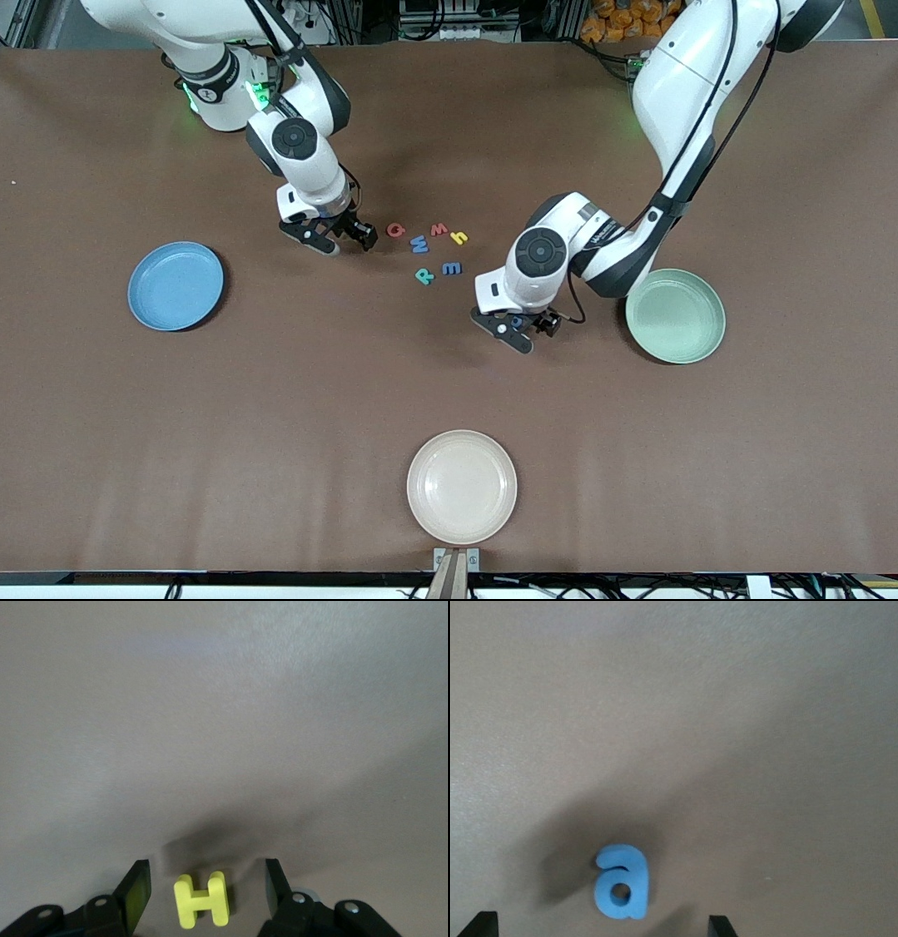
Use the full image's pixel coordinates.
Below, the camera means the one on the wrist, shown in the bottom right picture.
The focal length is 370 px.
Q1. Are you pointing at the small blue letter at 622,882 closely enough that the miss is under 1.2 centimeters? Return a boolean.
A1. False

